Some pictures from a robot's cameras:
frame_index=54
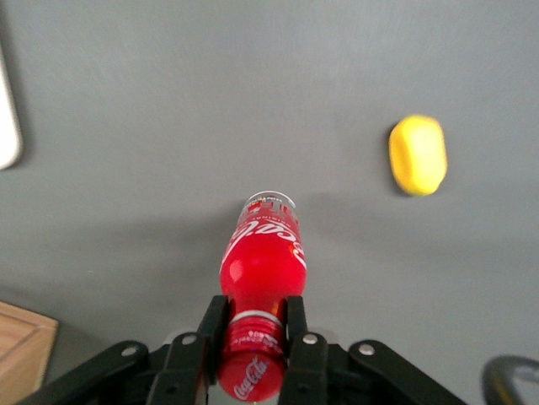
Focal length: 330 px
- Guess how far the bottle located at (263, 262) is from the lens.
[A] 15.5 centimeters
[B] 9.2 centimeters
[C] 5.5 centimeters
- A
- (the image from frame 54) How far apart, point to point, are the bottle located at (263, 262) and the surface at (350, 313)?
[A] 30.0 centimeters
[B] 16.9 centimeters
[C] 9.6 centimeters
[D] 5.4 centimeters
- A
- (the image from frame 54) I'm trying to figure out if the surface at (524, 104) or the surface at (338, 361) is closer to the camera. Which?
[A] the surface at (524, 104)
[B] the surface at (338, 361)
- B
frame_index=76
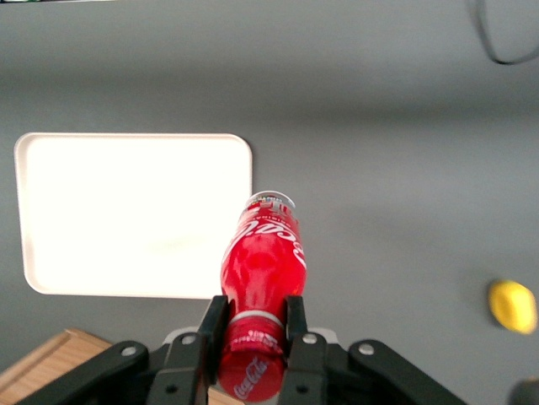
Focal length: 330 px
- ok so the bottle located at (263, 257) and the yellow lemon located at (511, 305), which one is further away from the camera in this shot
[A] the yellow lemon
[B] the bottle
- A
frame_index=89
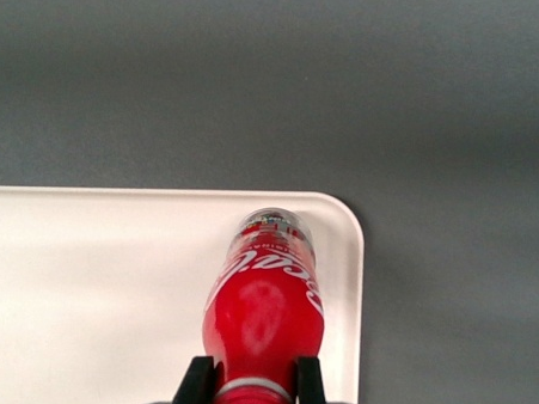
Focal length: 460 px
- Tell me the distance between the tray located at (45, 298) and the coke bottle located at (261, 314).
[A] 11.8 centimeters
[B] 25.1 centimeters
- B
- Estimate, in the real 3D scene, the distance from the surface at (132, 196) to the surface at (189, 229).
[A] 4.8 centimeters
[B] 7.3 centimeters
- A
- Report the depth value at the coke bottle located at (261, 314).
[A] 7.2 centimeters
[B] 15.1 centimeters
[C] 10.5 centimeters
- B
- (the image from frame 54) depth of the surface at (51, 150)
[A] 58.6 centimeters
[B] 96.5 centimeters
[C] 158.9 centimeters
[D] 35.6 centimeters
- D
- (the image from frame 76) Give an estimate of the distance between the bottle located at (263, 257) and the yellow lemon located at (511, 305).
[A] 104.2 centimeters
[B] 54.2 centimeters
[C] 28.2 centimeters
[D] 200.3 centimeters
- B
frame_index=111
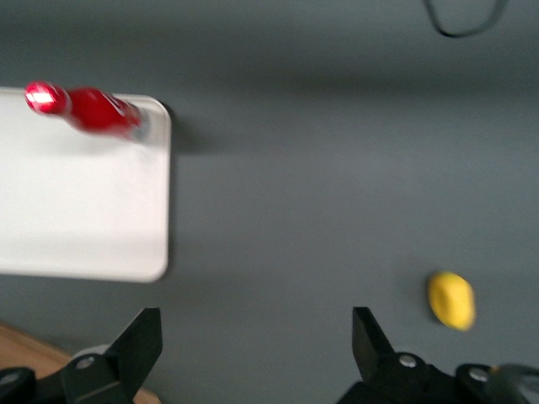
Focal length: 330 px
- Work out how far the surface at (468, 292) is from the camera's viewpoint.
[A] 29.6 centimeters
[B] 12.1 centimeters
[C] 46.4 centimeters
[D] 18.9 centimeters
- C
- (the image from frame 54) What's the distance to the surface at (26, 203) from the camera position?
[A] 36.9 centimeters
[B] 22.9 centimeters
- A
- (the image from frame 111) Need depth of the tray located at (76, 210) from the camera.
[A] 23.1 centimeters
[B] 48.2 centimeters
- B
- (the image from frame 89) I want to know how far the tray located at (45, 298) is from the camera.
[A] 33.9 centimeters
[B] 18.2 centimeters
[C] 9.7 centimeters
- A
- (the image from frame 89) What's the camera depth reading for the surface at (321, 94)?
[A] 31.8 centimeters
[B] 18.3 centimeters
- A
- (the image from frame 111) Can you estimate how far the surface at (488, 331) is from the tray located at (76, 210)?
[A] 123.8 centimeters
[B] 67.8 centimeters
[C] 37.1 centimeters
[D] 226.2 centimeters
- B
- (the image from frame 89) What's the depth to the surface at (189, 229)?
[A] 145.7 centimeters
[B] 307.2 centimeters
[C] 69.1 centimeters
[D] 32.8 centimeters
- D
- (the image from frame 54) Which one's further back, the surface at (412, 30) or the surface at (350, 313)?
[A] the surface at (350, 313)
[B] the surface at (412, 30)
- A
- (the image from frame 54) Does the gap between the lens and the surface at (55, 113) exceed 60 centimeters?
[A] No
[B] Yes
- A
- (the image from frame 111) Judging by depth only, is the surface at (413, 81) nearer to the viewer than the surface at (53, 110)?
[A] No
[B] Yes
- A
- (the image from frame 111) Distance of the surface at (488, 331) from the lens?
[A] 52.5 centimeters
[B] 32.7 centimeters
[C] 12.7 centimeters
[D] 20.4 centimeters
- A
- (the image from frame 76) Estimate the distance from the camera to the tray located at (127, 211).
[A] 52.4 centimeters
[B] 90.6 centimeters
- A
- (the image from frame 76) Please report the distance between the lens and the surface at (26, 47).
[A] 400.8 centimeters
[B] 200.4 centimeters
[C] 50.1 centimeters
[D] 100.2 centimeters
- C
